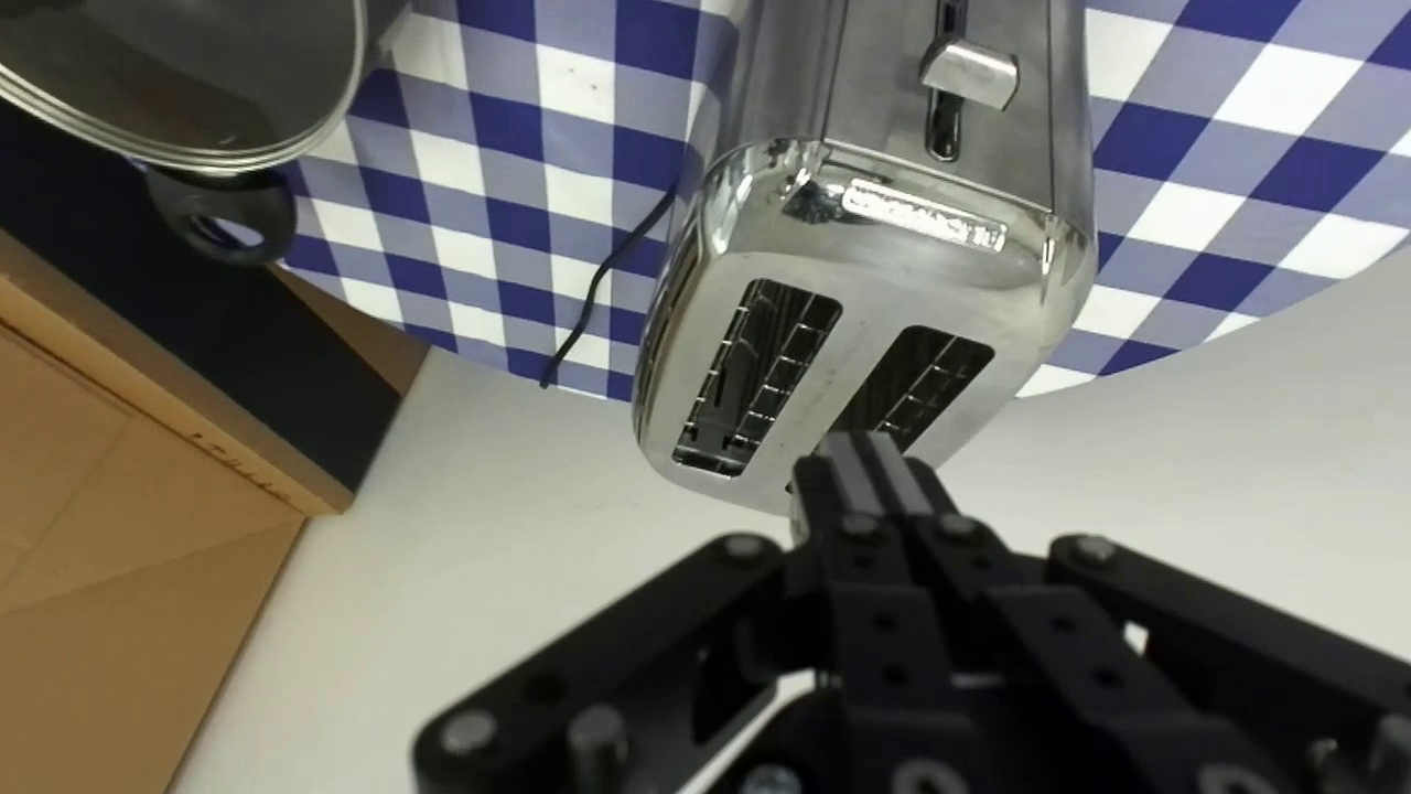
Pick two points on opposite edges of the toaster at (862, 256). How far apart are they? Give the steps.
True span ~ 15.0 cm
Edges: (668, 256), (1095, 256)
Span in pixels = 1095 - 668 = 427 px
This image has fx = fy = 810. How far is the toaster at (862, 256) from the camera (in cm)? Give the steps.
Distance = focal length * true span / span in pixels = 810 * 15.0 / 427 = 28.5 cm
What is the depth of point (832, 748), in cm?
8.6
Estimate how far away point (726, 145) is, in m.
0.279
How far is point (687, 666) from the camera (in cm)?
10.1
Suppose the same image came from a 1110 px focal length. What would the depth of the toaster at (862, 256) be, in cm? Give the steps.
Distance = focal length * true span / span in pixels = 1110 * 15.0 / 427 = 39.0 cm
